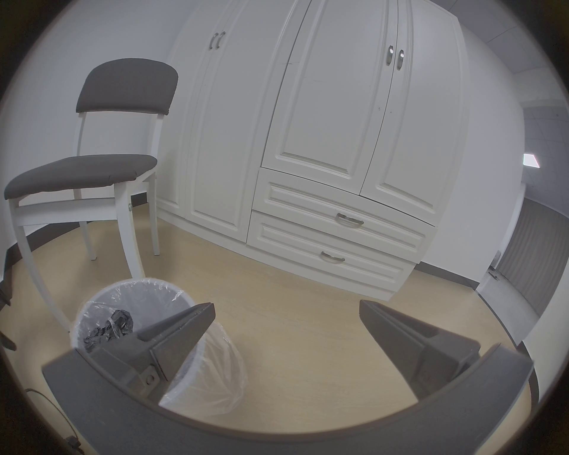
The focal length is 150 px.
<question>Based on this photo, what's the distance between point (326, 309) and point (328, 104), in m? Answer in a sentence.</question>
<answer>Measured in 3D, the distance from point (326, 309) to point (328, 104) is 0.792 meters.</answer>
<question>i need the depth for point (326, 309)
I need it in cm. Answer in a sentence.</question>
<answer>Looking through the camera, point (326, 309) is about 57.6 centimeters away.</answer>
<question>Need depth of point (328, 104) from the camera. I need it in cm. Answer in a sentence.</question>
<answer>Along the camera's viewing axis, point (328, 104) is 45.1 centimeters out.</answer>
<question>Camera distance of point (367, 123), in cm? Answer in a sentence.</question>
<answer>Point (367, 123) appears at a camera distance of 44.5 centimeters.</answer>
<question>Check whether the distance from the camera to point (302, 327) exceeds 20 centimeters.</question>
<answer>Yes</answer>
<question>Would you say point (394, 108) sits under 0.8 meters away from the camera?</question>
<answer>Yes</answer>
